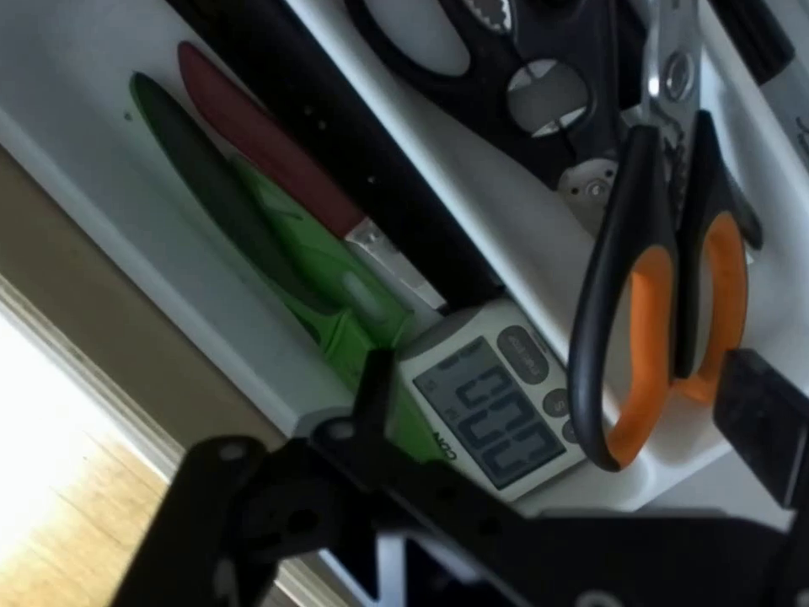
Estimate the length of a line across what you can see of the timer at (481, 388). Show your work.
True size ≈ 8.1 cm
Edge pixels: (436, 325), (547, 481)
Apparent size = √((547 - 436)² + (481 - 325)²) = 191 px
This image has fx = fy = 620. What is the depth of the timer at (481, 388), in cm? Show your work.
Distance from the camera = focal length · true size / apparent size = 620 · 8.1 / 191 = 26.3 cm
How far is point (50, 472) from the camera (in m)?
1.141
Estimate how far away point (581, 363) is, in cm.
18.5
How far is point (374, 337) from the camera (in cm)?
24.5
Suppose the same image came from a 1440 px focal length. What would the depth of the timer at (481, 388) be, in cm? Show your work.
Distance from the camera = focal length · true size / apparent size = 1440 · 8.1 / 191 = 61.1 cm
